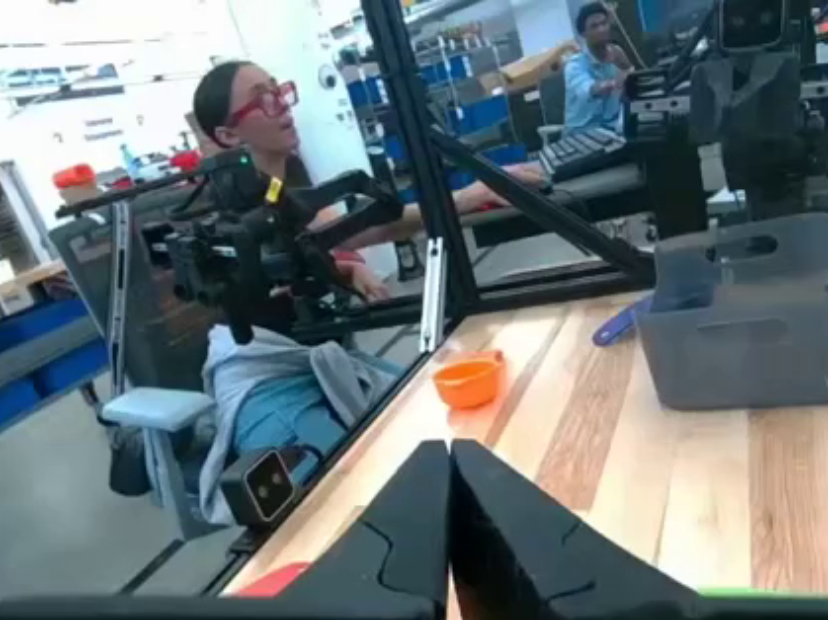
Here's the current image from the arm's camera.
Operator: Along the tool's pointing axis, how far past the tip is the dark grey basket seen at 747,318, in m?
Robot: 0.304
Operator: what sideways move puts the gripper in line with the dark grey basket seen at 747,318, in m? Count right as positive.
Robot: 0.223
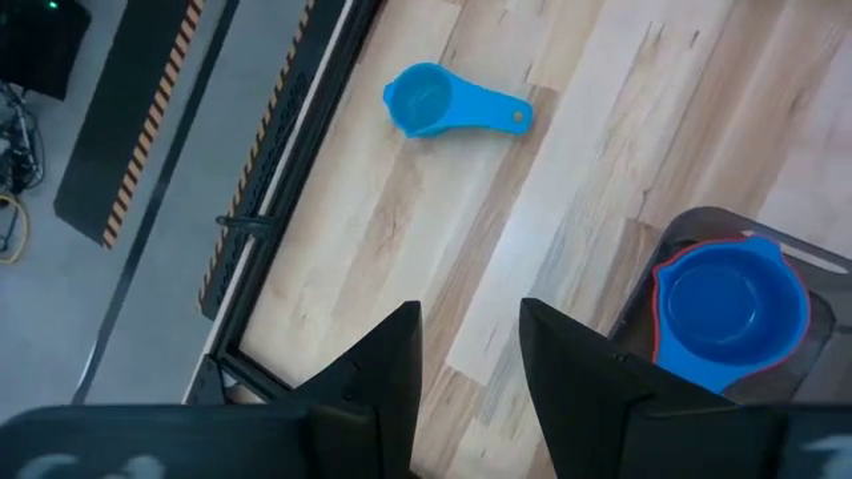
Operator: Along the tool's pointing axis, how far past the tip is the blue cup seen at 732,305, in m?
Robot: 0.182
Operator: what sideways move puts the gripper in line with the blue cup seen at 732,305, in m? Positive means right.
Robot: 0.210
